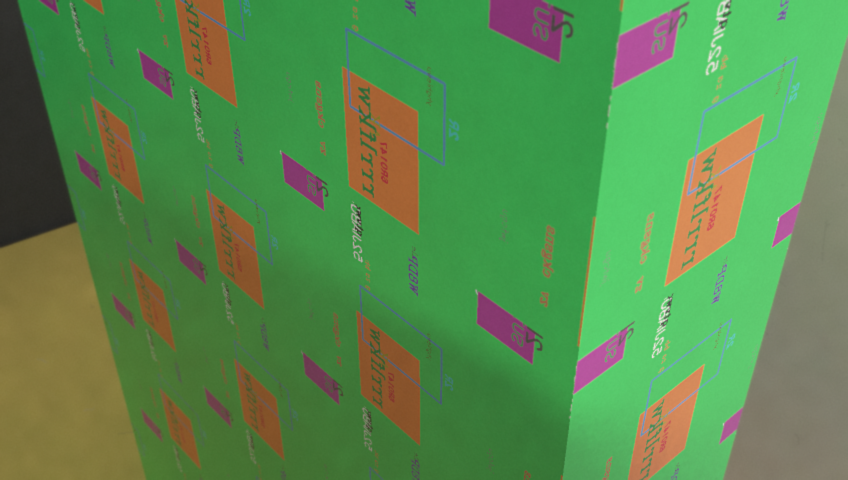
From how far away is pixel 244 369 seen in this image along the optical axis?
25.5 cm

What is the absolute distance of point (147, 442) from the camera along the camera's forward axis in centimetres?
36.0

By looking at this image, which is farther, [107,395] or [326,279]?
[107,395]

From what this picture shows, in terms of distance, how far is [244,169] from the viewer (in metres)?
0.20

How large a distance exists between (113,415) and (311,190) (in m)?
0.27

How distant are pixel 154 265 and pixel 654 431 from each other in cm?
14.5

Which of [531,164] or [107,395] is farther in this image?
[107,395]

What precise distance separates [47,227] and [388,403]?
37.1cm

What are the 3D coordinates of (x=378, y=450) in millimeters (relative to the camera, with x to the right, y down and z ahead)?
(-9, 43, 214)

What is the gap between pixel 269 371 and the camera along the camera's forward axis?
0.24 meters

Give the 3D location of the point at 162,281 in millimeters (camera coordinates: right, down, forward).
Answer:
(-69, 11, 273)

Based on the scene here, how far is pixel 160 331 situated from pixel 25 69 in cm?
23.1

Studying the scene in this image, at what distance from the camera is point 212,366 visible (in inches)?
10.71

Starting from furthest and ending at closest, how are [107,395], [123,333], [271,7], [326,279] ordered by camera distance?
1. [107,395]
2. [123,333]
3. [326,279]
4. [271,7]

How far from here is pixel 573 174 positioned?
0.13m

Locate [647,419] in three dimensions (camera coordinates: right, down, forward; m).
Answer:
(0.038, 0.031, 0.178)

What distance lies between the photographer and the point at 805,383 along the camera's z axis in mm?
484

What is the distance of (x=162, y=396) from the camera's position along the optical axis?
0.32 m

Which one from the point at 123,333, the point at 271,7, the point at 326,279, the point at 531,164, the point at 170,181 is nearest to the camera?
the point at 531,164

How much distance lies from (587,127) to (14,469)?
13.61 inches

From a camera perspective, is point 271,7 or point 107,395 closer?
point 271,7

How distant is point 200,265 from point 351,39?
0.11 meters

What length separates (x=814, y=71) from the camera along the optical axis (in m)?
0.16
